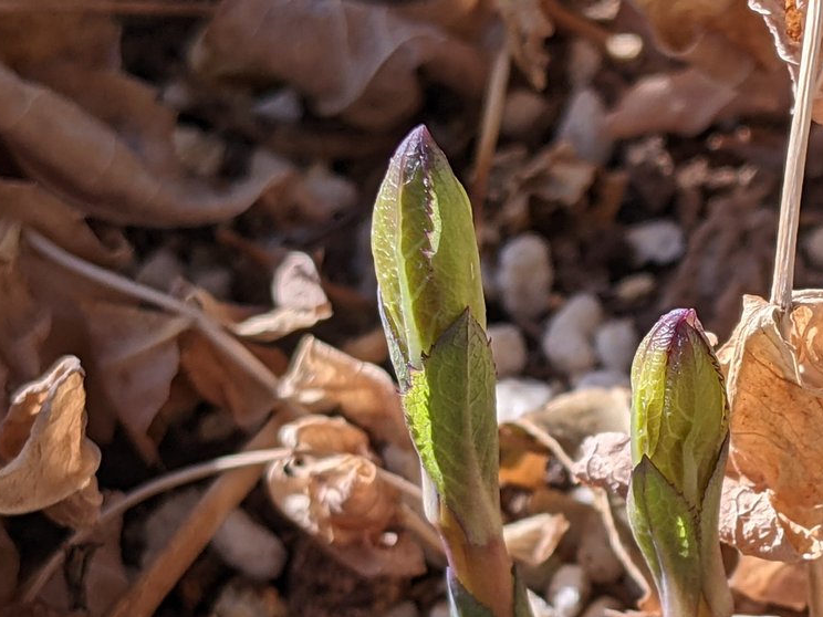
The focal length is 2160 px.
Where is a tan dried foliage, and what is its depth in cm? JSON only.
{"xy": [820, 428], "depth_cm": 23.5}
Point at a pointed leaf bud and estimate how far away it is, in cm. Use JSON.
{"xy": [422, 252], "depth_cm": 21.4}
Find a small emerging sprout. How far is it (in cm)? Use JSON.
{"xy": [465, 492], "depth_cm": 22.9}
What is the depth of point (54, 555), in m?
0.274
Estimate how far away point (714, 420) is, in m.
0.219
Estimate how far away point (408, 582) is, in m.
0.299
